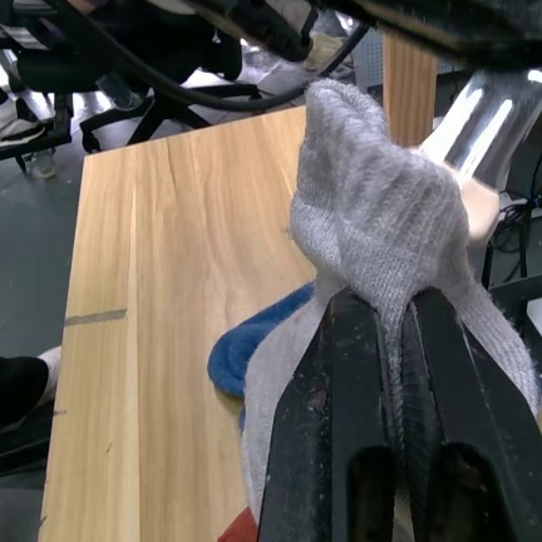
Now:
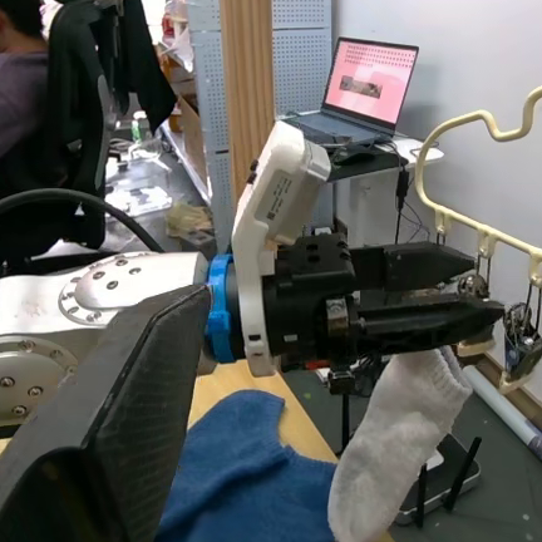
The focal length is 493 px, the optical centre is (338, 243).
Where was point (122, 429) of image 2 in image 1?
on the gripper
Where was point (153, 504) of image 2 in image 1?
on the gripper
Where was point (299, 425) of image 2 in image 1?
hidden
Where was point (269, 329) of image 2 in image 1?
moved
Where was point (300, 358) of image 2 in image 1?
moved
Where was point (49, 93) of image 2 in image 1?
out of view
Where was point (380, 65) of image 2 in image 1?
out of view
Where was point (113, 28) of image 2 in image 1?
out of view
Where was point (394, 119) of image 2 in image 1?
out of view
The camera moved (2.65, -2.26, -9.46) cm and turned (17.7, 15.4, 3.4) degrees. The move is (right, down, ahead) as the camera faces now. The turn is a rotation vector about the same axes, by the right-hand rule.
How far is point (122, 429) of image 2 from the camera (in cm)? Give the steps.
In image 1: it moves with the camera, so can't triangulate
Depth by eye: about 6.4 cm
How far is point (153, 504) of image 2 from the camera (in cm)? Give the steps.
In image 1: it moves with the camera, so can't triangulate
Depth by eye: about 7.3 cm
